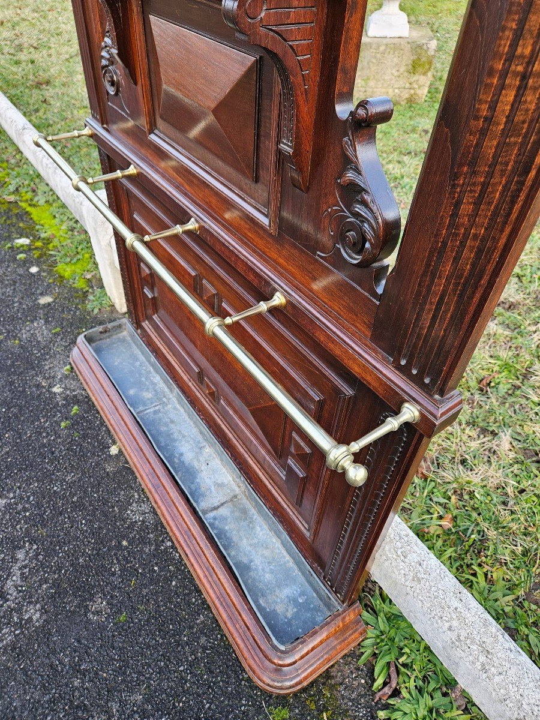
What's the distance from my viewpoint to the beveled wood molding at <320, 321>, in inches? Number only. 41.4
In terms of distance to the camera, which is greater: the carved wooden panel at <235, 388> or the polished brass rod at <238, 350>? carved wooden panel
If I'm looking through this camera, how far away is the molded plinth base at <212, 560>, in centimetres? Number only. 148.8
